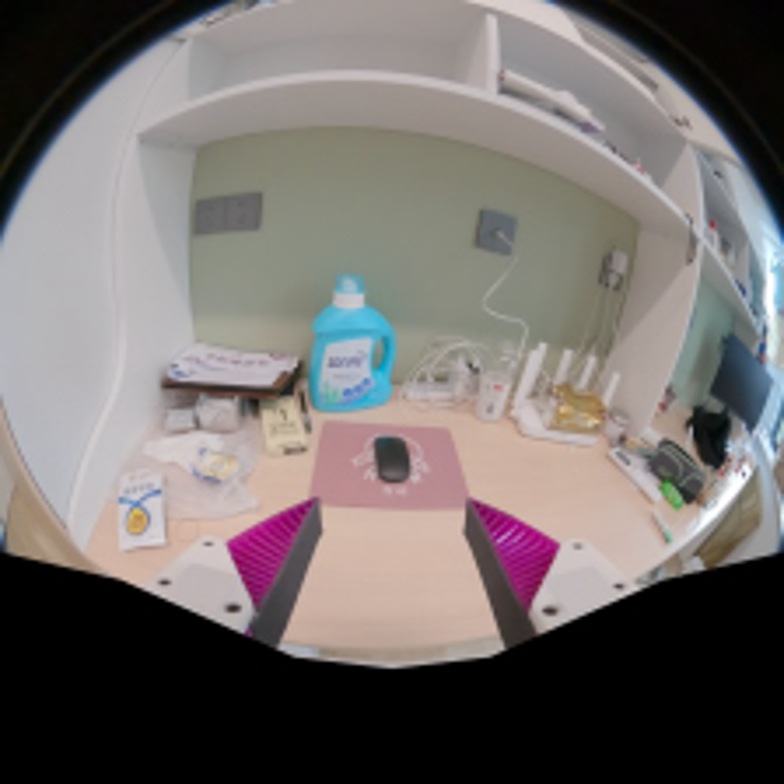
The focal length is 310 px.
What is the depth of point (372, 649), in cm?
25.6
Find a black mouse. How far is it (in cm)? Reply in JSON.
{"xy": [393, 463], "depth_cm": 50.9}
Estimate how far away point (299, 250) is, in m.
0.59
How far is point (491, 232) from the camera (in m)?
0.58
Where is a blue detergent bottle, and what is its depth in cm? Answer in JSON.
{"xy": [341, 376], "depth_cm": 60.0}
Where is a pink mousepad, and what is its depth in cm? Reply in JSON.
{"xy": [344, 474], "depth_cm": 49.9}
